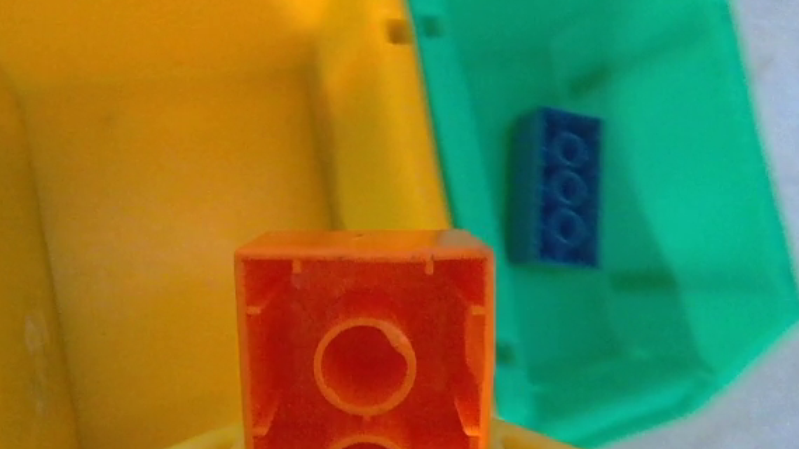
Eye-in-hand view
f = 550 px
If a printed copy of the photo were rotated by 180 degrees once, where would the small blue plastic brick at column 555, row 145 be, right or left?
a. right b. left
b
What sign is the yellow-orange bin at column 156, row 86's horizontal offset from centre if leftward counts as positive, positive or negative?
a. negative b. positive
b
